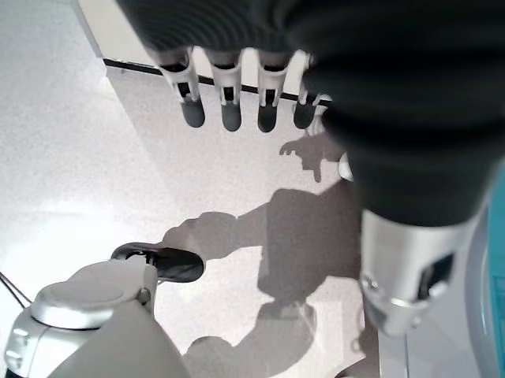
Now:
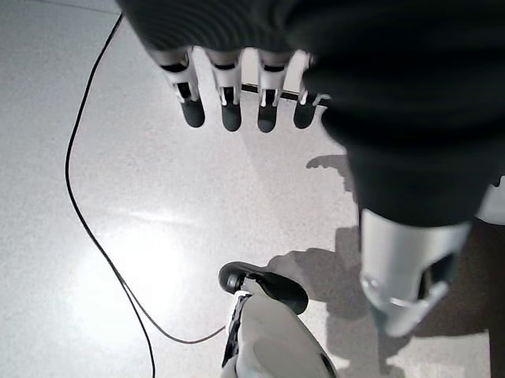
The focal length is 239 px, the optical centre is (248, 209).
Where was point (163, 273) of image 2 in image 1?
[49, 265]
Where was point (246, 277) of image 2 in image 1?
[136, 254]
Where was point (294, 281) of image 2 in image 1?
[191, 252]
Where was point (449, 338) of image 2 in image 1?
[327, 280]
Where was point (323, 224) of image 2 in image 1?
[217, 197]
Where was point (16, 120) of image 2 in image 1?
out of view
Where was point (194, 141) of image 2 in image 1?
[73, 124]
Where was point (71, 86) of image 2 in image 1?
out of view
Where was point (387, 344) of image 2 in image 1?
[278, 293]
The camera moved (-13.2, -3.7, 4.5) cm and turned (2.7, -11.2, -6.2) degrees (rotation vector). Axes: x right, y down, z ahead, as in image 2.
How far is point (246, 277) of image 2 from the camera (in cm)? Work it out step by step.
Match in image 1: (136, 254)
Lens distortion: small
Corrected for the turn = (136, 254) rotated by (-2.7, 11.2, 6.2) degrees = (184, 253)
Parallax in x = 184 - 246 = -62 px
Pixels from centre = 184 - 248 = -64 px
Depth = (focal length × move right - pixels from centre × move ahead) / parallax = (239 × (-13.2) - (-64) × 4.5) / (-62) = (-3154.8 - (-288)) / (-62) = -2866.8 / (-62) = 46.2 cm
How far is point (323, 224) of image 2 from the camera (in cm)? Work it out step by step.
Match in image 1: (217, 197)
Lens distortion: small
Corrected for the turn = (217, 197) rotated by (-2.7, 11.2, 6.2) degrees = (265, 208)
Parallax in x = 265 - 323 = -58 px
Pixels from centre = 265 - 248 = 17 px
Depth = (focal length × move right - pixels from centre × move ahead) / parallax = (239 × (-13.2) - 17 × 4.5) / (-58) = (-3154.8 - 76.5) / (-58) = -3231.3 / (-58) = 55.7 cm
